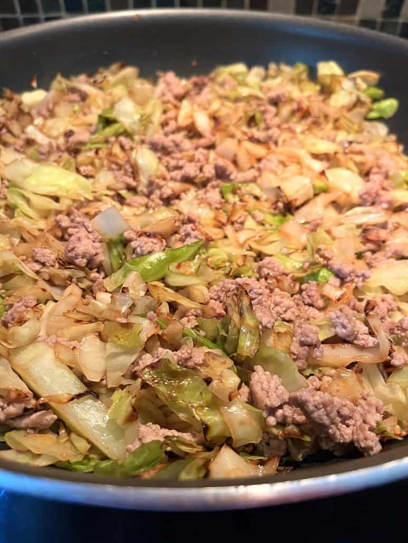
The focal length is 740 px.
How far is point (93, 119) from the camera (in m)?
0.455
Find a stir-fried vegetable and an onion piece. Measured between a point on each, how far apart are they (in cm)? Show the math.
Stir-fried vegetable: at (152, 265), depth ≈ 35.8 cm
Onion piece: at (356, 351), depth ≈ 33.4 cm
Difference in the image plane ≈ 10.1 cm
Depth difference = 35.8 - 33.4 = 2.4 cm
Total distance = √(difference in the image plane² + depth difference²) = √(10.1² + 2.4²) = 10.4 cm
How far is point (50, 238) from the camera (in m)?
0.372
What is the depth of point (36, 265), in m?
0.359
